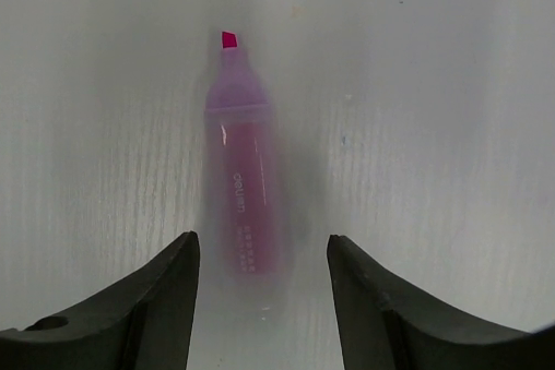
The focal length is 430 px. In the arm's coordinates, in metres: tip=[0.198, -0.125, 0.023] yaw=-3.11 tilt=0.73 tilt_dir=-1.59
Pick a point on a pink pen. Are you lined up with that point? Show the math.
Pink pen: pixel (239, 179)
Going straight down, the gripper lands at: (267, 242)
Offset right in the image ≈ -0.010 m
Offset up in the image ≈ 0.024 m
Image right, in the arm's axes = (cos(yaw), sin(yaw)) = (cos(-3.11), sin(-3.11)) = (-1.000, -0.032)
Image up, in the arm's axes = (-sin(yaw), cos(yaw)) = (0.032, -1.000)
Move = offset right · image right + offset up · image up = -0.010 · (-1.000, -0.032) + 0.024 · (0.032, -1.000) = (0.011, -0.024) m
New position = tip + move = (0.198, -0.125) + (0.011, -0.024) = (0.209, -0.149) m
Length of the move = √(0.011² + (-0.024)²) = 0.026 m
Lined up (within 0.02 m)? 0.026 ≥ 0.02, so no
